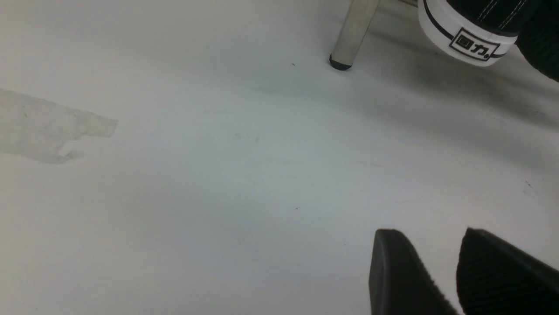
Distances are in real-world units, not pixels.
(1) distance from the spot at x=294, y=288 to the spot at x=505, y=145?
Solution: Roughly 288 mm.
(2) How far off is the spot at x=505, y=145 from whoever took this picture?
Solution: Roughly 399 mm.
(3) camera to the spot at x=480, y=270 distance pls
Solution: Roughly 107 mm.
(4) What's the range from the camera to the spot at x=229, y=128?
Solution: Roughly 313 mm.
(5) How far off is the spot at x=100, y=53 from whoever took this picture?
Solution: Roughly 337 mm.
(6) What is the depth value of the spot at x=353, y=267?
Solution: Roughly 255 mm.
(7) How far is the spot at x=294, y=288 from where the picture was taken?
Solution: Roughly 235 mm.
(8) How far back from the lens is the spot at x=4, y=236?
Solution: Roughly 213 mm.
